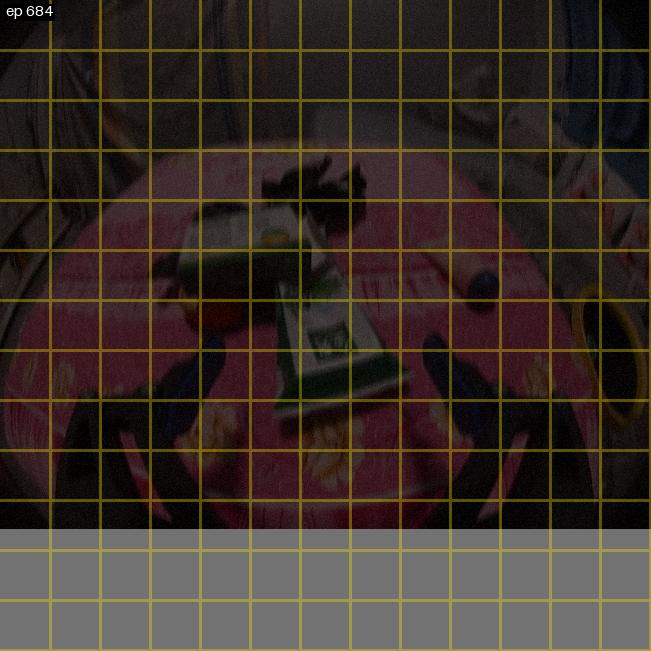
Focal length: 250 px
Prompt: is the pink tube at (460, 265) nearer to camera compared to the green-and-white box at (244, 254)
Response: no

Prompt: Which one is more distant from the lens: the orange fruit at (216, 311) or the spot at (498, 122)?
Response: the spot at (498, 122)

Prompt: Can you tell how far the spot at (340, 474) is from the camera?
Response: 0.107 m

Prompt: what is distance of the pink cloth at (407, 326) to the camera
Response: 0.189 m

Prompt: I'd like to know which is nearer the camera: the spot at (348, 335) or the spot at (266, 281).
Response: the spot at (348, 335)

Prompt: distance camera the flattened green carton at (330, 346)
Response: 0.146 m

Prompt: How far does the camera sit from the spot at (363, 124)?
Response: 1.153 m

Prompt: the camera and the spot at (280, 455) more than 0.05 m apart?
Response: yes

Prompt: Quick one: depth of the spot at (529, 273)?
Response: 0.225 m

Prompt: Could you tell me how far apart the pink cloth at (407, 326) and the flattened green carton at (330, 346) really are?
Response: 0.076 m

